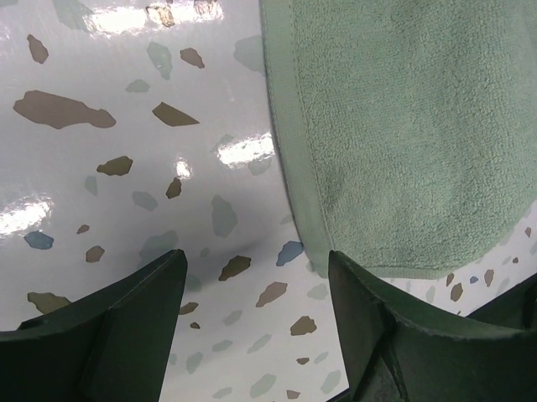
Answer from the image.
[request] Quick check: fingertips to the pale mint green towel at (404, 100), along the approach axis, how far?
[reply] Approx. 64 mm.
[request] Give the horizontal offset in the image from the fingertips to the pale mint green towel.
[reply] Right 73 mm.
